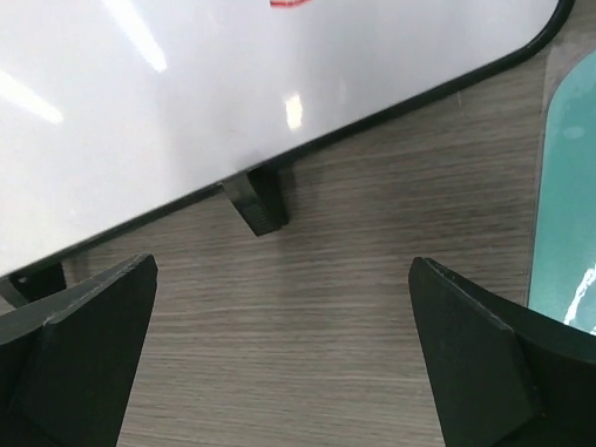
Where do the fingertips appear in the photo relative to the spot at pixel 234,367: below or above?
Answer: Above
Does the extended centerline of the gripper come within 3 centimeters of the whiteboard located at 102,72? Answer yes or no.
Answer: No
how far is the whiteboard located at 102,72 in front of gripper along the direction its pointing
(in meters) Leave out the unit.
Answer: 0.093
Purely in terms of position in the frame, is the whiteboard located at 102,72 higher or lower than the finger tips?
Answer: Higher
